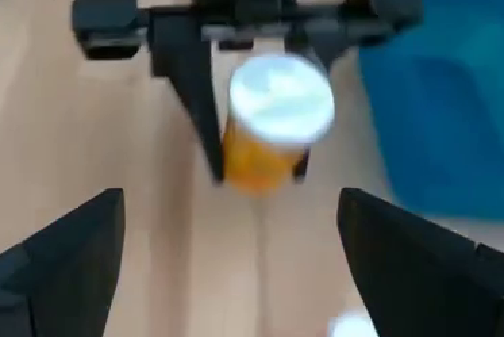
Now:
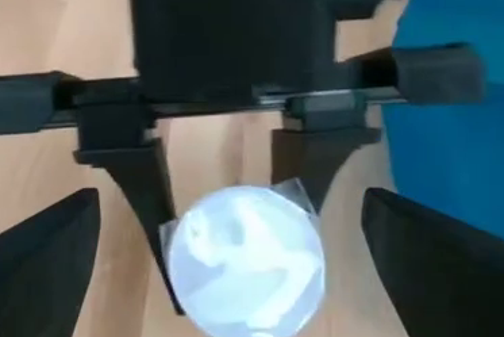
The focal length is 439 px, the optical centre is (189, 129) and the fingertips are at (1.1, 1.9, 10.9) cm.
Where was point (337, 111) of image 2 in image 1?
[327, 33]
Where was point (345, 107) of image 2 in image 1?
[332, 31]
